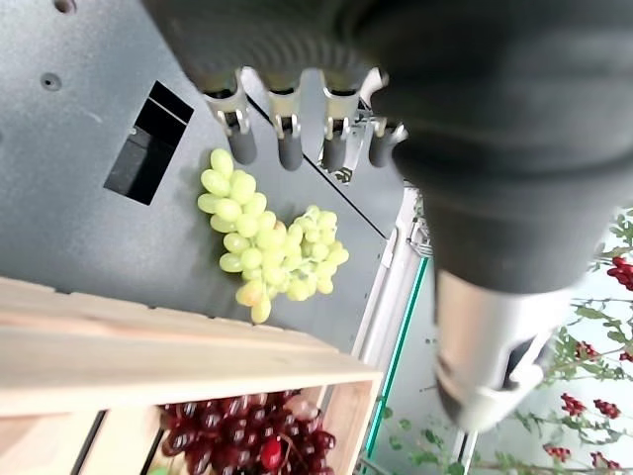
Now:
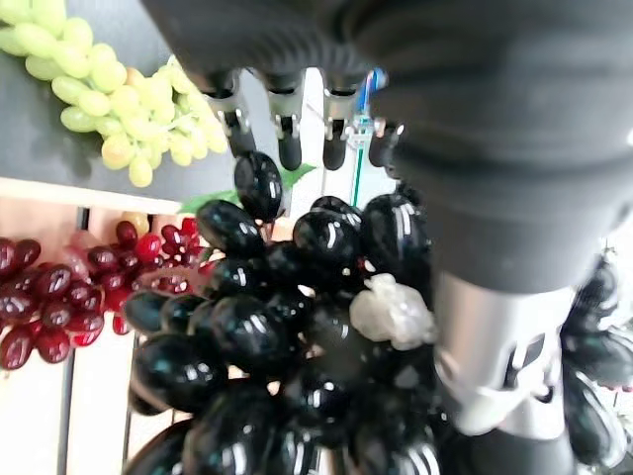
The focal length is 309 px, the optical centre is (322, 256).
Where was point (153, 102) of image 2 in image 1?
[287, 249]
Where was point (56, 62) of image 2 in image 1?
[233, 224]
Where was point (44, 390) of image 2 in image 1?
out of view
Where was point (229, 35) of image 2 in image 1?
on the gripper
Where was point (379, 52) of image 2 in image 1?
on the gripper
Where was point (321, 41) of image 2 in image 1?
on the gripper
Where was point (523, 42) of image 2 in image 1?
on the gripper
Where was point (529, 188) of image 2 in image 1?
on the gripper
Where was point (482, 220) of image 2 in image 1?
on the gripper
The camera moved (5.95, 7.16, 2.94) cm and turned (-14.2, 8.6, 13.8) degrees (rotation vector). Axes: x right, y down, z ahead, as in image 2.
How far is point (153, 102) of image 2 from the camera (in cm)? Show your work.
Match in image 1: (287, 249)
Lens distortion: small
With the camera's turn undone = (287, 249) rotated by (14.2, -8.6, -13.8) degrees = (227, 185)
Parallax in y = 185 - 102 = 83 px
Pixels from centre = 185 - 256 = -71 px
Depth = (focal length * move down - pixels from centre * move ahead) / parallax = (309 * 7.16 - (-71) * 2.94) / 83 = (2212.44 - (-208.74)) / 83 = 2421.18 / 83 = 29.2 cm
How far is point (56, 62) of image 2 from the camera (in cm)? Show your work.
Match in image 1: (233, 224)
Lens distortion: small
With the camera's turn undone = (233, 224) rotated by (14.2, -8.6, -13.8) degrees = (159, 170)
Parallax in y = 170 - 62 = 108 px
Pixels from centre = 170 - 256 = -86 px
Depth = (focal length * move down - pixels from centre * move ahead) / parallax = (309 * 7.16 - (-86) * 2.94) / 108 = (2212.44 - (-252.84)) / 108 = 2465.28 / 108 = 22.8 cm
